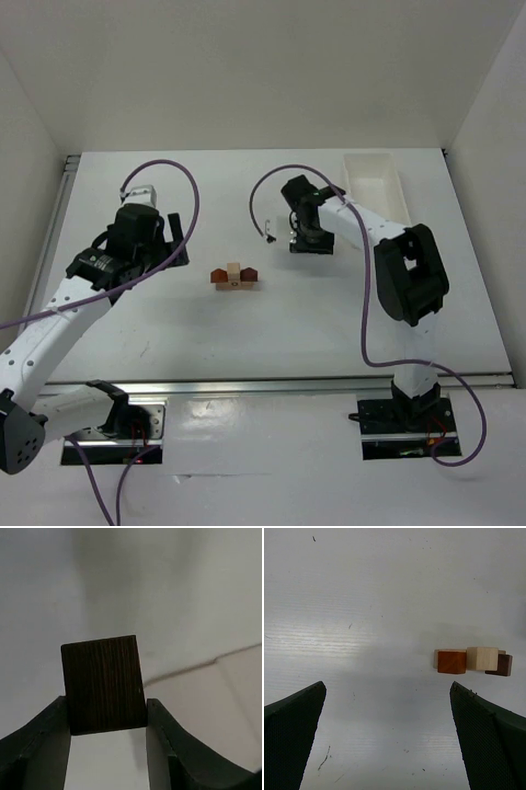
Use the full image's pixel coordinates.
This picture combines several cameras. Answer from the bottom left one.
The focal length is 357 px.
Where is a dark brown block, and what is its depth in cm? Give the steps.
Pixel: (102, 680)
Endpoints: (97, 639), (110, 731)
Apparent size = √((110 - 97)² + (731 - 639)²) = 93 px
Real size ≈ 3.5 cm
Depth = focal length · real size / apparent size = 357 · 3.5 / 93 = 13.4 cm
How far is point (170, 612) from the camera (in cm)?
18.9
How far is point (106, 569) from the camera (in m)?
0.154
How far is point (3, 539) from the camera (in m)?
0.130
